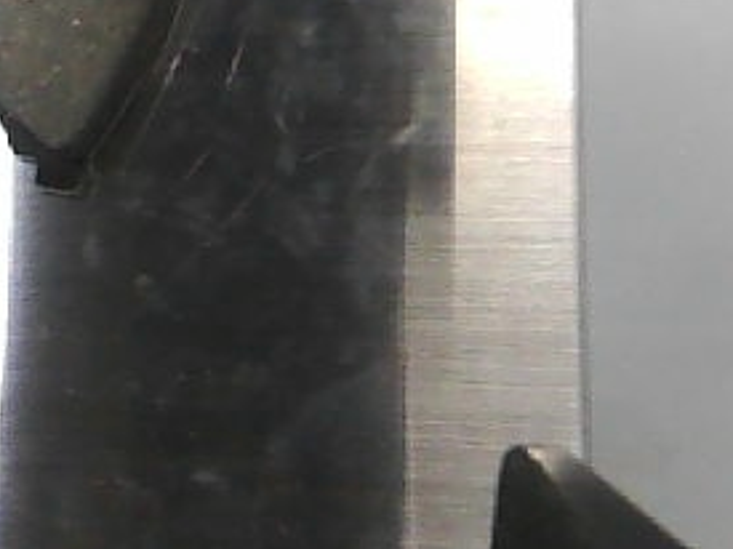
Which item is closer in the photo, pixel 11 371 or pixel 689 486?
pixel 11 371

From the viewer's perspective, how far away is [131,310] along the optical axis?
25.2 cm

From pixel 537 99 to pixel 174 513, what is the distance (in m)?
0.103

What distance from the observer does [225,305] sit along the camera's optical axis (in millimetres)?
250

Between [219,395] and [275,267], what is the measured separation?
2.7 cm

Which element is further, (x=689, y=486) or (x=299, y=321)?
(x=689, y=486)

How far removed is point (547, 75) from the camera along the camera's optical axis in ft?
0.815

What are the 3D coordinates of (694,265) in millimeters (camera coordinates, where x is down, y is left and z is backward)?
(-7, -228, -972)

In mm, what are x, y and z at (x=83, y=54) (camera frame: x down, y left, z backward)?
(-41, 53, -242)

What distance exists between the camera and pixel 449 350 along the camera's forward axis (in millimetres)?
247

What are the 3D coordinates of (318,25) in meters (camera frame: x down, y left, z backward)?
(-0.048, 0.009, -0.251)

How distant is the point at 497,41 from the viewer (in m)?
0.249

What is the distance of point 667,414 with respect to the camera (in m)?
0.970

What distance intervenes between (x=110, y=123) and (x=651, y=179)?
769mm

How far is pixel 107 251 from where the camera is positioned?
252 mm

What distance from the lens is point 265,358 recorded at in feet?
0.818

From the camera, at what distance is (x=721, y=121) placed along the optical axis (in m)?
0.980

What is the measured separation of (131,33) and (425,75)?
5.6 centimetres

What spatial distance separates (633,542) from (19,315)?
0.588ft

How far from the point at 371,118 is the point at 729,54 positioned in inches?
30.91
